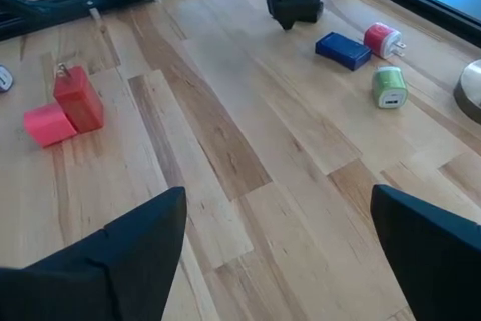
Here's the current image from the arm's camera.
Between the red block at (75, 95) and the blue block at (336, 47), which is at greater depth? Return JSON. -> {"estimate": "blue block"}
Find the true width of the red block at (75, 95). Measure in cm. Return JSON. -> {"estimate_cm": 3.8}
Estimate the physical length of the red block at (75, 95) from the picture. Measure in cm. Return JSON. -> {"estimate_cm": 6.7}
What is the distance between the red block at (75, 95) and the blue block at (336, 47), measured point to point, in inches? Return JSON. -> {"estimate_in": 11.8}
